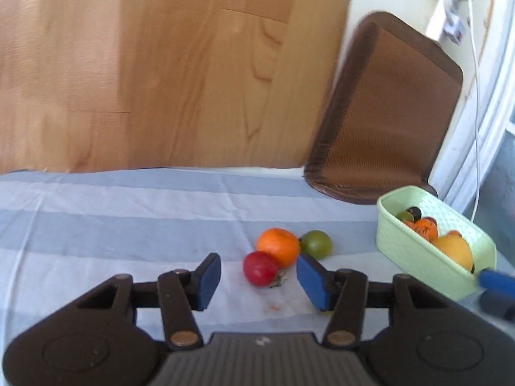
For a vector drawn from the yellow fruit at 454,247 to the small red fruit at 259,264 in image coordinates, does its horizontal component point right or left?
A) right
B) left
B
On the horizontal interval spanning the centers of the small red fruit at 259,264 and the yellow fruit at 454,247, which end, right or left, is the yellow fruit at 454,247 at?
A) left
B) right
B
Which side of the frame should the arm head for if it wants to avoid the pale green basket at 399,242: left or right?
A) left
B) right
A
